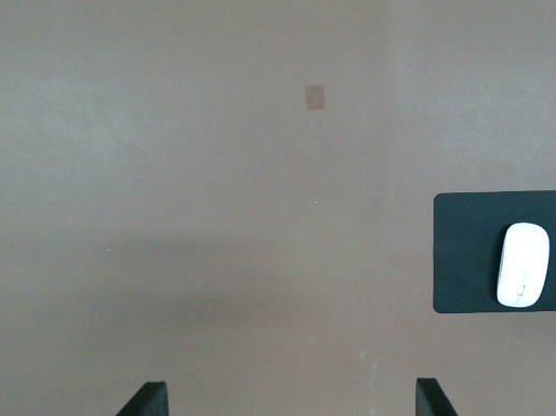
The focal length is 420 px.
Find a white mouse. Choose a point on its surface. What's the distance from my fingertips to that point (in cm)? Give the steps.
Where the fingertips would meet: at (294, 387), depth ≈ 16.4 cm
White mouse: at (527, 243), depth ≈ 53.4 cm
Ahead = object depth - fingertip depth = 53.4 - 16.4 = 37.0 cm
Right of the fingertips ≈ 27.5 cm
Down from the fingertips ≈ -4.4 cm
Total distance = √(ahead² + right² + down²) = √(37.0² + 27.5² + (-4.4)²) = 46.3 cm
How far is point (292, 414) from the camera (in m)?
0.594
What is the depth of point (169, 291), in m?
0.578
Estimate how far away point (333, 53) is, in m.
0.532
